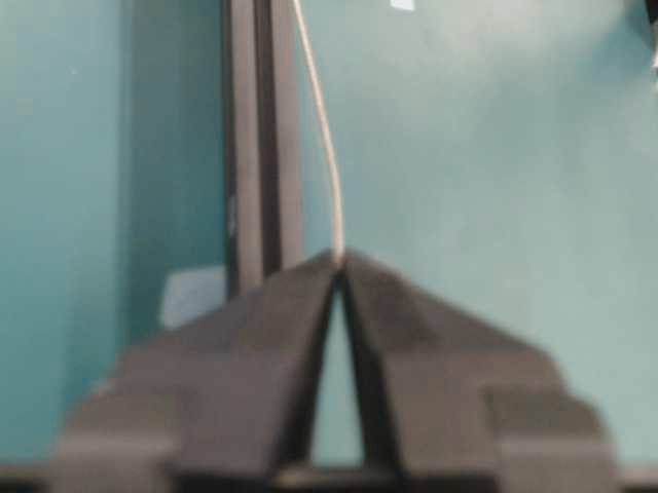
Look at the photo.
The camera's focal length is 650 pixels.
What's the 3D distance point x=25, y=282 to point x=370, y=165? A rough figure will do.
It comes to 13cm.
What's the depth of point x=193, y=218 in this frame? A rough figure will do.
Point x=193, y=218 sits about 22cm away.
Where along the depth axis is point x=257, y=114, counting from the camera? A rough figure will do.
20cm or so.
Which one is more distant from the lens: point x=25, y=282 or point x=337, y=169?
Point x=337, y=169, I'd say.
How far away does point x=86, y=37 sit from the point where this was shot? A rough figure will do.
Depth: 22cm.
Find the distance between point x=370, y=165 and the camera. A rough figure will do.
Maybe 25cm.
camera to point x=568, y=143 distance pls
A rough figure will do.
Somewhere near 28cm.
Measure how far point x=568, y=143 and point x=337, y=169 are from each other. A rough figure will do.
About 11cm, straight-line.
